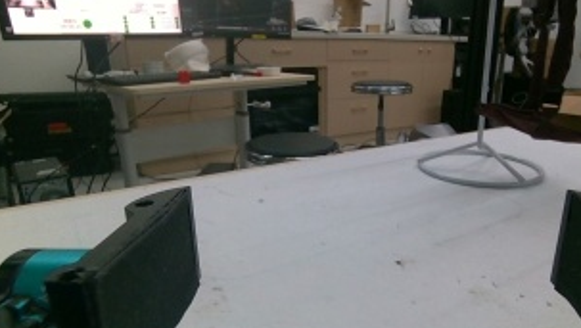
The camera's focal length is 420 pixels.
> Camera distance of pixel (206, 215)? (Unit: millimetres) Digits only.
364
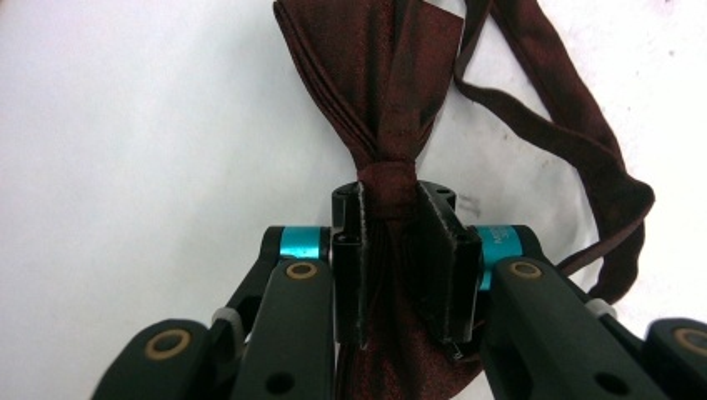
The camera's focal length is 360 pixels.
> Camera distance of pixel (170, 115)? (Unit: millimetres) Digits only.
114
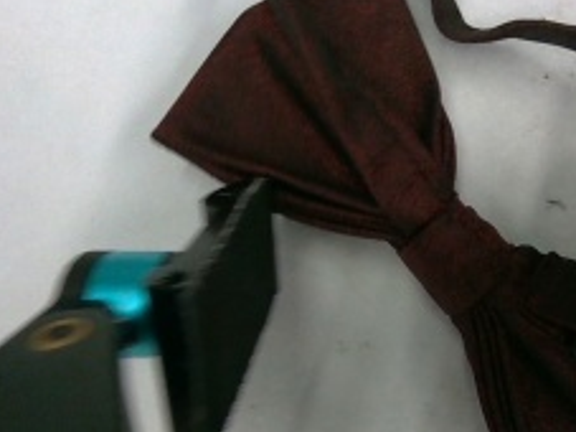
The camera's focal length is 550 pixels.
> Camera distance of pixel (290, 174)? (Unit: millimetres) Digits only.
98
